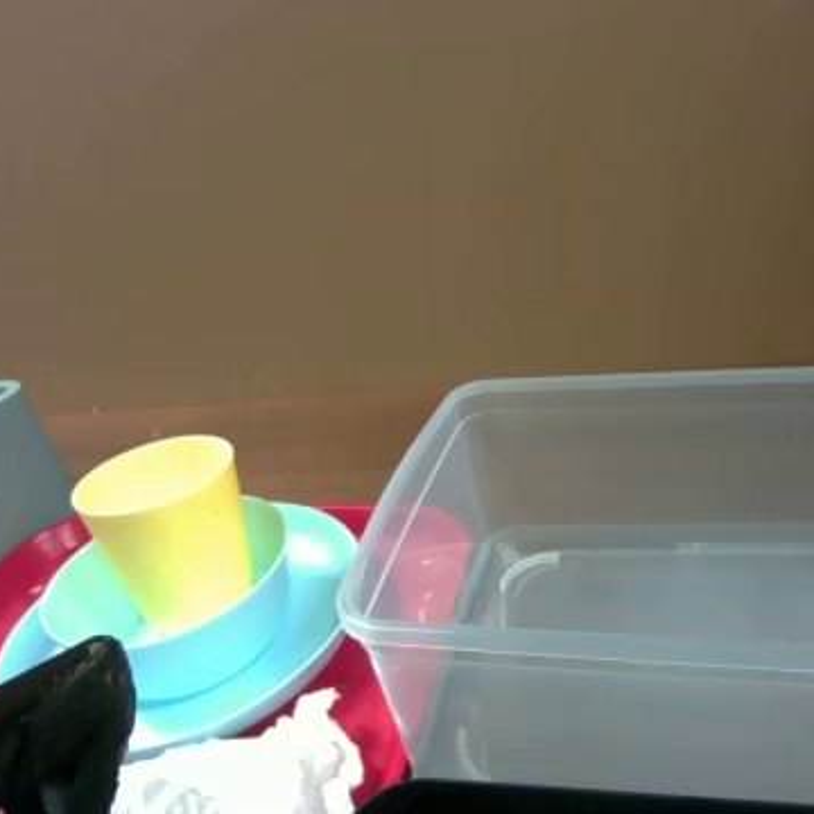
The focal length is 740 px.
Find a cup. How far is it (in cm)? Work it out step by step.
Position in the image: (157, 498)
Endpoints: (110, 563), (241, 498)
Size in the image = √((241 - 110)² + (563 - 498)²) = 146 px
True size ≈ 6.6 cm
Distance = focal length × true size / size in the image = 740 × 6.6 / 146 = 33.5 cm
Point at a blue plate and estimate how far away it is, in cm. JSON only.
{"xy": [177, 722], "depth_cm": 32.3}
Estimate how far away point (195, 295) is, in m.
0.638
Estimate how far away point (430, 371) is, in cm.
64.0
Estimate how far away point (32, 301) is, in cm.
66.4
